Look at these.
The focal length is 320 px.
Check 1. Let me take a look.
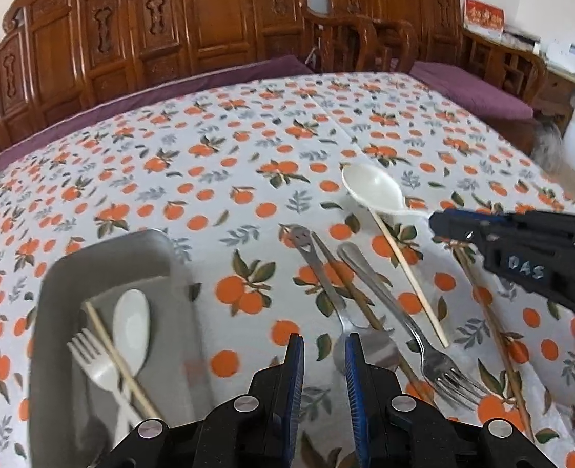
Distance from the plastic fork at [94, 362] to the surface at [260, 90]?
21.6 inches
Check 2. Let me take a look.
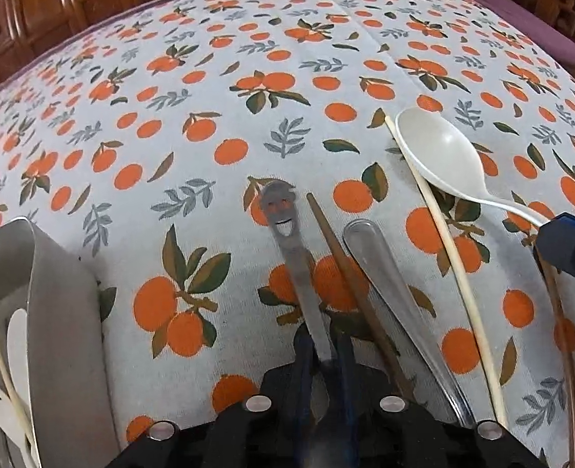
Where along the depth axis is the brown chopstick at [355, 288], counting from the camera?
5.4 inches
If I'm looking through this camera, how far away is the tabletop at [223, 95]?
8.6 inches
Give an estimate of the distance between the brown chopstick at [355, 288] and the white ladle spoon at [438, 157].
3.5 inches
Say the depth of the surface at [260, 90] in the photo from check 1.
22.9 inches
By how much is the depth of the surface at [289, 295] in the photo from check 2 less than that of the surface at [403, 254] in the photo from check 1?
5.1 inches
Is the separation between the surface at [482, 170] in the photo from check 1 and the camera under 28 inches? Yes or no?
yes
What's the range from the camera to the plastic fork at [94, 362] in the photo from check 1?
7.4 inches
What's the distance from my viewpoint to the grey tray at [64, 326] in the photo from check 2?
4.1 inches
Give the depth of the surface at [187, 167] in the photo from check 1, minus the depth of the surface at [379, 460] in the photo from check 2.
13.0 inches
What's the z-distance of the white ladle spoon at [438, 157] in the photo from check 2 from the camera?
6.2 inches
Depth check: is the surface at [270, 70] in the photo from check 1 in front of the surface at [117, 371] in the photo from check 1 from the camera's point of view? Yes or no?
no
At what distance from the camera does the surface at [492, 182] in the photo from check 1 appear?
13.9 inches
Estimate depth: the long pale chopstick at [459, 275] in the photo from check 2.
5.3 inches
